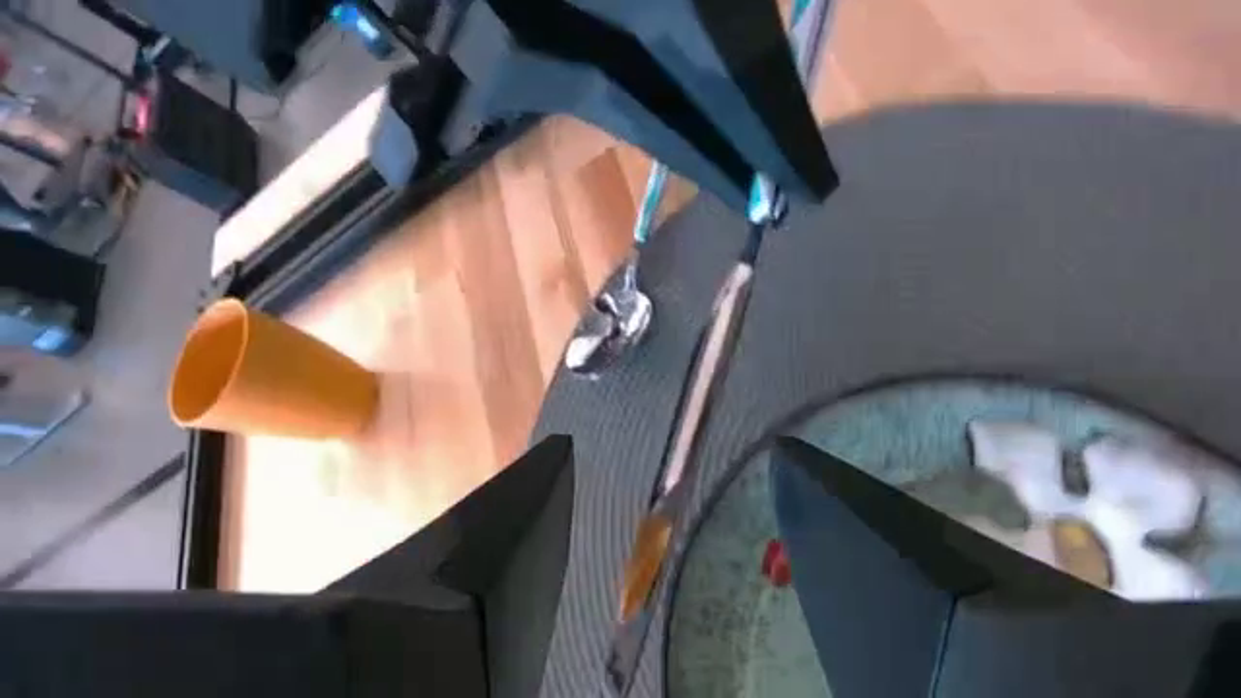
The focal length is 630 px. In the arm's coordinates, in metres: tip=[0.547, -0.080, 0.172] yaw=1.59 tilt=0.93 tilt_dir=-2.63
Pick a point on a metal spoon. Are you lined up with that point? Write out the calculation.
Metal spoon: at (613, 326)
Where the gripper would land if lowered straight down: (893, 562)
Gap right in the image ≈ -0.121 m
Gap up in the image ≈ 0.132 m
Image right, in the arm's axes = (cos(yaw), sin(yaw)) = (cos(1.59), sin(1.59)) = (-0.019, 1.000)
Image up, in the arm's axes = (-sin(yaw), cos(yaw)) = (-1.000, -0.019)
Move = gap right * image right + gap up * image up = -0.121 * (-0.019, 1.000) + 0.132 * (-1.000, -0.019) = (-0.130, -0.124) m
New position = tip + move = (0.547, -0.080) + (-0.130, -0.124) = (0.417, -0.204) m
Distance to move = sqrt((-0.130)^2 + (-0.124)^2) = 0.180 m
Lined up (within 0.02 m)? 0.180 >= 0.02, so no
